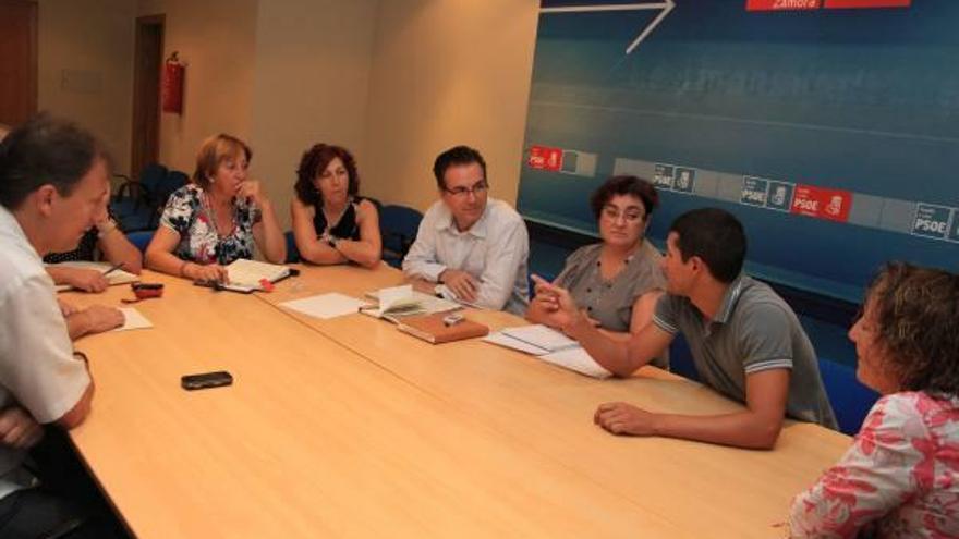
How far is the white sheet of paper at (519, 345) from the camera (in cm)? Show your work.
Endpoints: (487, 335), (547, 353)
Actual span ≈ 21.2 cm
Span in pixels = √((547 − 487)² + (353 − 335)²) = 63 px
Focal length ≈ 710 px
Depth = focal length × actual span / span in pixels = 710 × 21.2 / 63 = 238.9 cm
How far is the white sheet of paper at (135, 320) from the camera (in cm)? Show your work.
Endpoints: (119, 327), (151, 327)
Actual span ≈ 10.3 cm
Span in pixels = 151 − 119 = 32 px
Depth = focal length × actual span / span in pixels = 710 × 10.3 / 32 = 228.5 cm
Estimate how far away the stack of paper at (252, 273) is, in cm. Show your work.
Endpoints: (225, 266), (291, 275)
Actual span ≈ 27.7 cm
Span in pixels = √((291 − 225)² + (275 − 266)²) = 67 px
Depth = focal length × actual span / span in pixels = 710 × 27.7 / 67 = 293.5 cm
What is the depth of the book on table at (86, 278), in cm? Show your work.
Endpoints: (49, 273), (138, 278)
Actual span ≈ 34.8 cm
Span in pixels = √((138 − 49)² + (278 − 273)²) = 89 px
Depth = focal length × actual span / span in pixels = 710 × 34.8 / 89 = 277.6 cm
